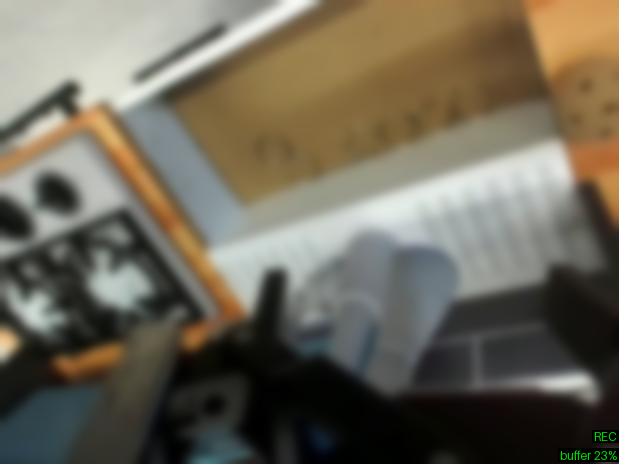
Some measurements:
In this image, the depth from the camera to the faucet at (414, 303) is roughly 0.25 m.
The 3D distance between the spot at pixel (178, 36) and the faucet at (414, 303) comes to 0.92 m.
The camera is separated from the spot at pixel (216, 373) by 0.11 m.
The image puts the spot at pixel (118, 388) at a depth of 0.10 m.
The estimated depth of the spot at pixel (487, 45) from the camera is 0.40 m.
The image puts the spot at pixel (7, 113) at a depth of 1.23 m.
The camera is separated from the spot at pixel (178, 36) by 0.99 m.
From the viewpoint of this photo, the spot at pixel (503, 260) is 0.39 m away.
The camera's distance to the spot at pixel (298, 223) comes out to 0.44 m.
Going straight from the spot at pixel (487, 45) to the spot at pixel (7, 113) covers 1.23 m.
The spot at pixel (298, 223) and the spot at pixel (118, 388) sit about 0.34 m from each other.
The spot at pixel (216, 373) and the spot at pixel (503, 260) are 0.33 m apart.
